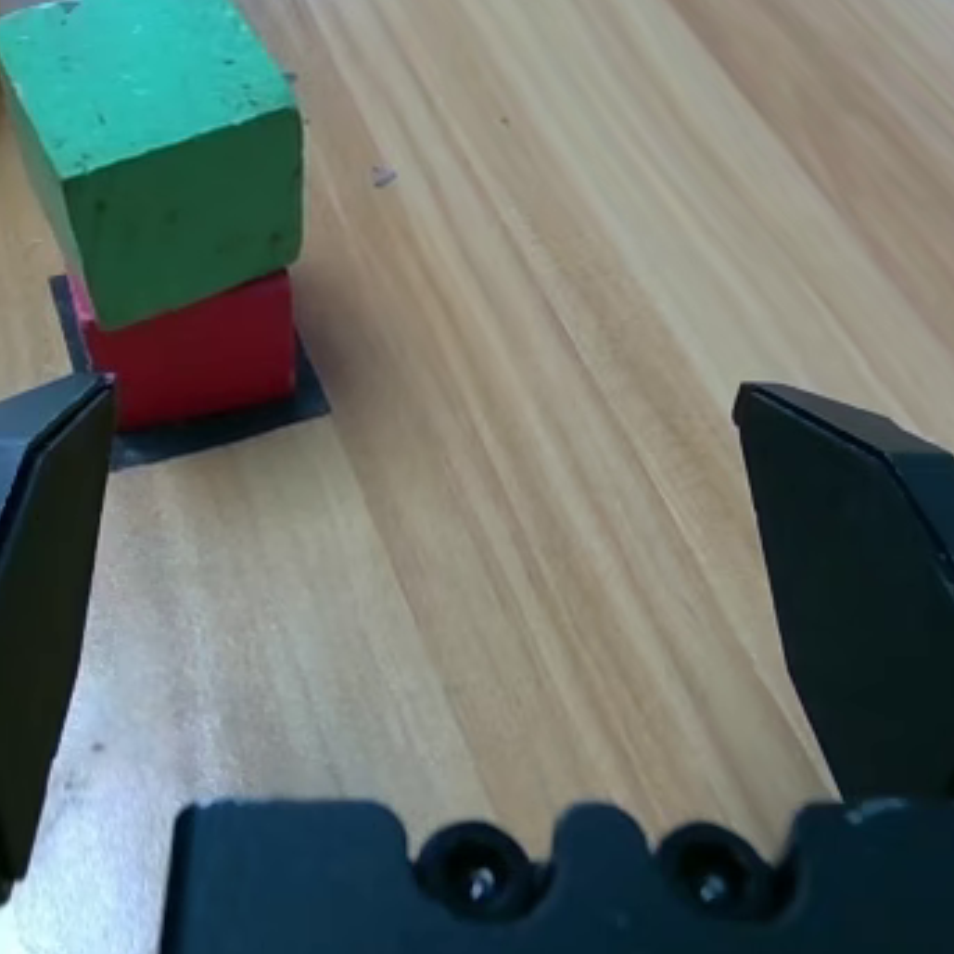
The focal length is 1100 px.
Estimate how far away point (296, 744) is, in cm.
19.4
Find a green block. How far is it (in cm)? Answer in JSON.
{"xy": [157, 115], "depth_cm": 17.0}
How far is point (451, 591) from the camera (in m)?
0.21
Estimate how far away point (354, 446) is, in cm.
22.8
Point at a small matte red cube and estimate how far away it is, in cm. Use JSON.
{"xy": [212, 357], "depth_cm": 21.5}
